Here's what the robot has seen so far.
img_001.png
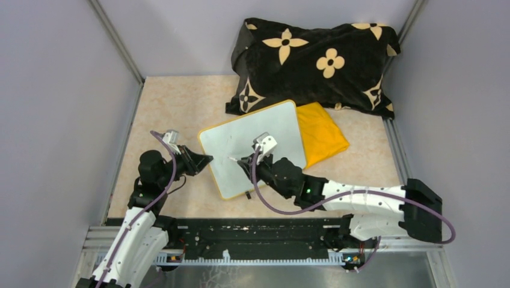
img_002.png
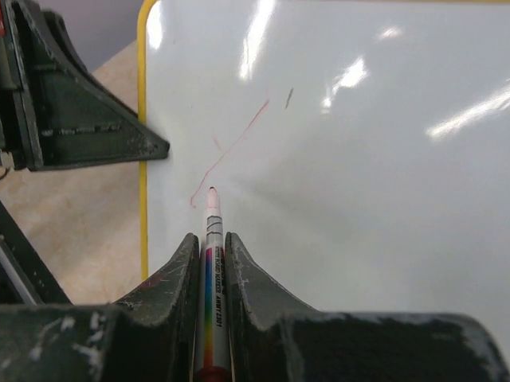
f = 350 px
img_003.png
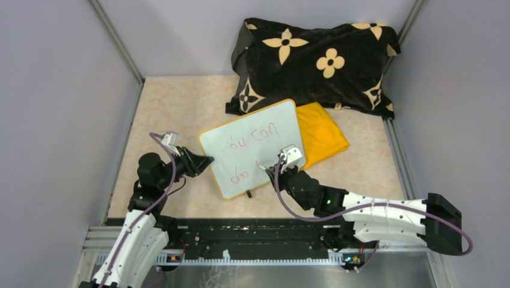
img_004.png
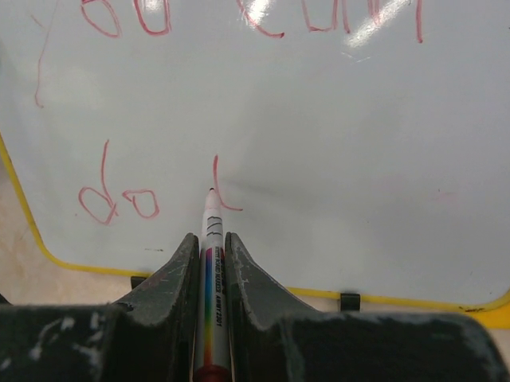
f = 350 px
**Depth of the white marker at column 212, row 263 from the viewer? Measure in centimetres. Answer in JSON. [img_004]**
{"result_cm": 12}

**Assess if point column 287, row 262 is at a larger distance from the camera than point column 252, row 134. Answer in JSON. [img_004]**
{"result": true}

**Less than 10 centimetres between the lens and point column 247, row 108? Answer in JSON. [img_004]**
{"result": false}

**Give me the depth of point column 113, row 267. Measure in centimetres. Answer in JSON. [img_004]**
{"result_cm": 27}

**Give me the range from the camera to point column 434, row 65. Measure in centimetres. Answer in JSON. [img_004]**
{"result_cm": 17}

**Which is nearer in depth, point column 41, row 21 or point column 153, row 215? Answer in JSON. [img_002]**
{"result": "point column 41, row 21"}

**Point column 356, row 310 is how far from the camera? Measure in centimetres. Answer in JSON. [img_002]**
{"result_cm": 23}

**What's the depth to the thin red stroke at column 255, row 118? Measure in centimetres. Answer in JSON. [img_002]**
{"result_cm": 21}

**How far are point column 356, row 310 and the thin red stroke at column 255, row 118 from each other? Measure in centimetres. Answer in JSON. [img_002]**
{"result_cm": 14}

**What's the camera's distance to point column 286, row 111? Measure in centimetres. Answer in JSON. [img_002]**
{"result_cm": 20}

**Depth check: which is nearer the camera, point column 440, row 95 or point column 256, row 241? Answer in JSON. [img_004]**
{"result": "point column 440, row 95"}

